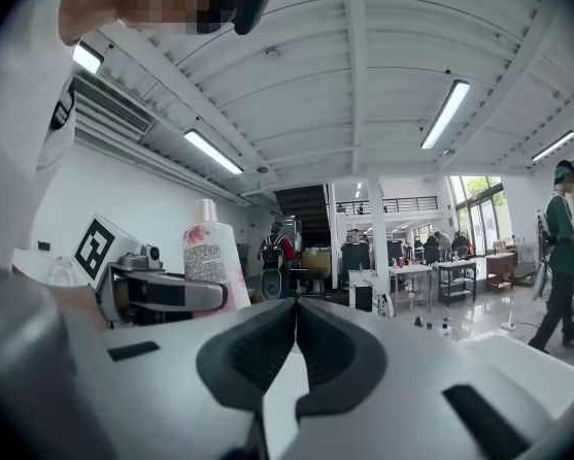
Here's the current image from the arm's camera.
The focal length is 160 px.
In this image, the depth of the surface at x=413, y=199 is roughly 4.85 meters.
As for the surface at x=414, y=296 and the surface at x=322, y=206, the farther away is the surface at x=322, y=206.
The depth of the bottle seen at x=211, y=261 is 0.15 meters.
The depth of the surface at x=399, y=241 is 2.81 meters.
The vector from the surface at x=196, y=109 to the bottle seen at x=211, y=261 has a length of 2.15 meters.
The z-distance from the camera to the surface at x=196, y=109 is 1.41 meters.
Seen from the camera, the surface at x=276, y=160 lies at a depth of 2.51 meters.
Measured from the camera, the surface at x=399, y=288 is 2.71 meters away.
